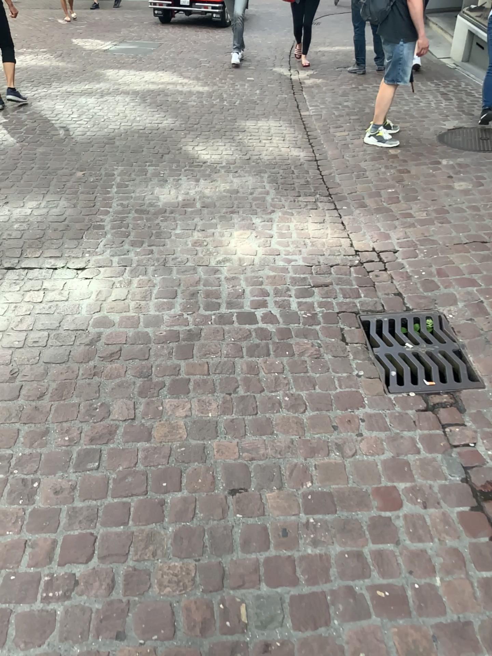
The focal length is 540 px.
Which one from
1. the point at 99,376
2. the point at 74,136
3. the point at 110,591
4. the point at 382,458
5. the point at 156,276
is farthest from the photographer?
the point at 74,136

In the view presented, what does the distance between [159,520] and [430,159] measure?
3479mm

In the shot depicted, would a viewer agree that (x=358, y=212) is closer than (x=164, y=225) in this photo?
No

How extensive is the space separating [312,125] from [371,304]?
2864mm

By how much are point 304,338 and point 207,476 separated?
2.73 feet

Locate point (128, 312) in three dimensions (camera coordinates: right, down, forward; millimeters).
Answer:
(-523, -37, 2439)

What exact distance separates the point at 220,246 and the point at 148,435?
4.54 feet

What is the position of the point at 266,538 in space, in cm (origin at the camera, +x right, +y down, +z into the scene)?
(6, 62, 155)

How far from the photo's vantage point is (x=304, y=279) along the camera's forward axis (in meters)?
2.72

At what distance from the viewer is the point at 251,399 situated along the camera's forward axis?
6.63 feet

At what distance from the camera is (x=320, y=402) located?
2.02 meters

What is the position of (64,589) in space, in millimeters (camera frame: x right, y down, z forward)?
(-473, 702, 1423)

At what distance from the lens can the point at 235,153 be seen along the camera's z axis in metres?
4.23

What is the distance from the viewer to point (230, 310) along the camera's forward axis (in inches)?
97.6

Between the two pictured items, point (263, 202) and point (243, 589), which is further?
point (263, 202)

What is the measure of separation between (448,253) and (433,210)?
56cm

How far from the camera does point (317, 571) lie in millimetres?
1471

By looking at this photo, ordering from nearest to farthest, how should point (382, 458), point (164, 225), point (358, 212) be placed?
point (382, 458) < point (164, 225) < point (358, 212)

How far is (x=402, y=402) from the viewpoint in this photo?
2035 mm

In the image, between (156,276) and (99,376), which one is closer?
(99,376)

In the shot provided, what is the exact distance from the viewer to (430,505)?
5.42 feet

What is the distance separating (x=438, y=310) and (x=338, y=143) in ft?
7.89

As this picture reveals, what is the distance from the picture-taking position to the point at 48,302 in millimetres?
2490
